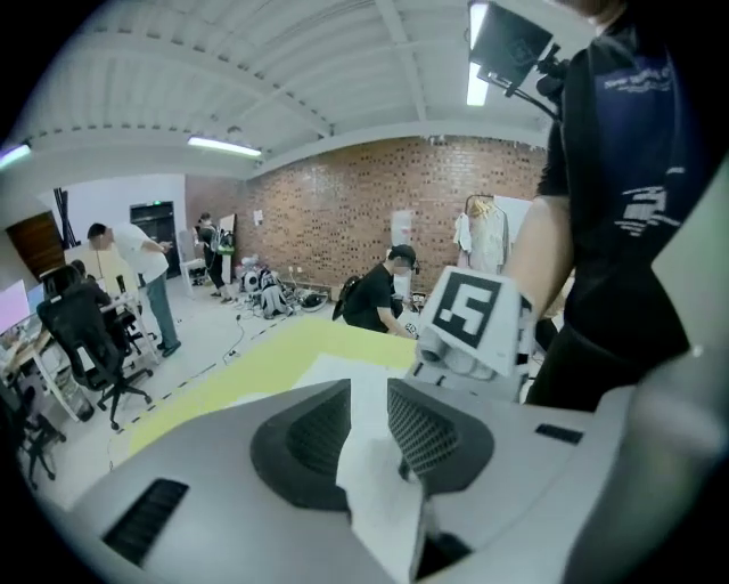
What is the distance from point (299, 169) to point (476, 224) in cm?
307.1

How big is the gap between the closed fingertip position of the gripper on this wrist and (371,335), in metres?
0.40

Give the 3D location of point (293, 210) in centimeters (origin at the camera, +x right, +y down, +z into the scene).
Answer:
(-145.0, -160.7, 295.3)

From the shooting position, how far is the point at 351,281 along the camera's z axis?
1.69 meters

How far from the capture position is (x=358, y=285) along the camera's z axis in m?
1.51

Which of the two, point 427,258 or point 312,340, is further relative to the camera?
point 427,258

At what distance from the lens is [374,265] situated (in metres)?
2.74

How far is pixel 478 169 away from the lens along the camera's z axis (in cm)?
174.9

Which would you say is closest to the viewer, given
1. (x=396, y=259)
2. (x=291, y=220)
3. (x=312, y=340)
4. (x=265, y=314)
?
(x=312, y=340)

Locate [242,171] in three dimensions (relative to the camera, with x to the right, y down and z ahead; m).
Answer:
(-2.764, -2.674, 2.774)

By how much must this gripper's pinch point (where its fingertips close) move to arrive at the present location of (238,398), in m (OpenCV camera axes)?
(-0.275, 0.160, 0.161)

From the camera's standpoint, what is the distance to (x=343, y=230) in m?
2.73

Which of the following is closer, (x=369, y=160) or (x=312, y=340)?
(x=312, y=340)

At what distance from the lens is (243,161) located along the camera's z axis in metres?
2.62

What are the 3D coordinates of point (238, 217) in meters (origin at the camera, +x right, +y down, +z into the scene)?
(-3.314, -1.962, 3.556)

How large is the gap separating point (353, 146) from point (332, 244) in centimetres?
165.1

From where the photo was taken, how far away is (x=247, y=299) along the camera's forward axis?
2736 millimetres

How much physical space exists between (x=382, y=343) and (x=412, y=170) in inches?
99.18

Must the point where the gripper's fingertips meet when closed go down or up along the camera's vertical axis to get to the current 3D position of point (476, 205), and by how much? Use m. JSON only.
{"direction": "up", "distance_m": 1.024}

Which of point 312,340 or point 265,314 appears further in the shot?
point 265,314

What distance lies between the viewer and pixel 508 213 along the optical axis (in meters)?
1.47

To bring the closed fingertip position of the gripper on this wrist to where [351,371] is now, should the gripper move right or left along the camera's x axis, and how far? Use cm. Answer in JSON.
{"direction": "left", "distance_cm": 4.8}

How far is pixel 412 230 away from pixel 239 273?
157.06 inches

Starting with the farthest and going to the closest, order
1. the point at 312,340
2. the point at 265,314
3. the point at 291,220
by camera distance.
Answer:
the point at 291,220
the point at 265,314
the point at 312,340

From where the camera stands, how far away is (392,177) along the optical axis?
7.192 feet

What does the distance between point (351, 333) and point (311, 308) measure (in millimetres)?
2072

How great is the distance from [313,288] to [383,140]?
2.79m
